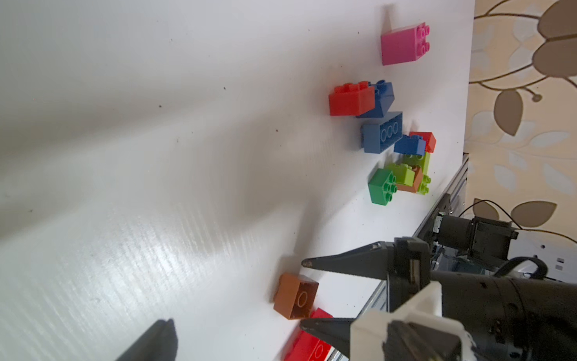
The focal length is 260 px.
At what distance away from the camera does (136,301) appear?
5.82 inches

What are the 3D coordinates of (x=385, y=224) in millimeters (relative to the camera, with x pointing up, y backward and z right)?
(-62, -399, 145)

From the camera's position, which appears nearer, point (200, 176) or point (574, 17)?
point (200, 176)

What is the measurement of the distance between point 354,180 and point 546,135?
647 millimetres

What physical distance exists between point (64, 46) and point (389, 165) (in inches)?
13.57

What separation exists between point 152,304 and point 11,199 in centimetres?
8.6

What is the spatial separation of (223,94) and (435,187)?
0.536m

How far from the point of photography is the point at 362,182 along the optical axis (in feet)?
1.079

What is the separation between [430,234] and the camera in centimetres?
55.1

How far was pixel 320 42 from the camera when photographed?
0.769 ft

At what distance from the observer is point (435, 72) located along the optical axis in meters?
0.465

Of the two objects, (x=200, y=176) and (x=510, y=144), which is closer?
(x=200, y=176)

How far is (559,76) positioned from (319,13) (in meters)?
0.689

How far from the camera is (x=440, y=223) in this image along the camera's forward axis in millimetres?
571

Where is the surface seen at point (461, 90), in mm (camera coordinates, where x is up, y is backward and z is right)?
(188, -603, 387)

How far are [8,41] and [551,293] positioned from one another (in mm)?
321

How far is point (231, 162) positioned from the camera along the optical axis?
18.3 centimetres

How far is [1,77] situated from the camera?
0.100 metres

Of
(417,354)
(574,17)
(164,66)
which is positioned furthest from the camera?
(574,17)

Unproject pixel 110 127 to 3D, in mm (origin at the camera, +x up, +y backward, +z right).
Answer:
(24, -128, -89)

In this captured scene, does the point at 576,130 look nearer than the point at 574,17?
No

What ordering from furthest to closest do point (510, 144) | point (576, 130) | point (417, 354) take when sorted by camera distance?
1. point (510, 144)
2. point (576, 130)
3. point (417, 354)

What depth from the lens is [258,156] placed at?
200 mm
